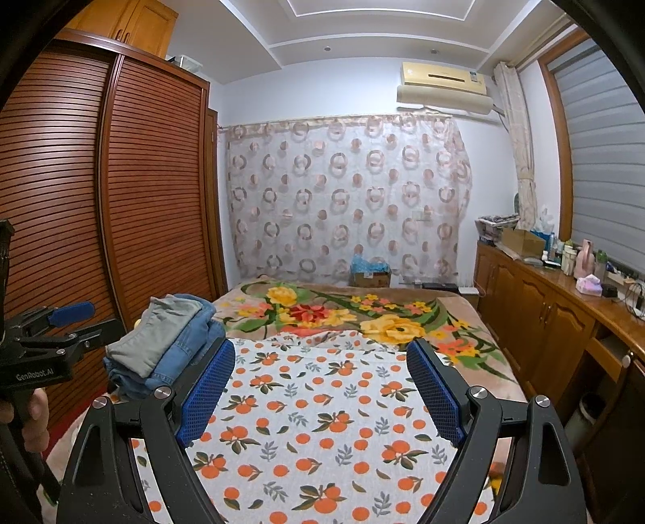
the point at (325, 468) depth	28 centimetres
the point at (226, 108) depth	202 centimetres
the point at (360, 427) depth	35 centimetres
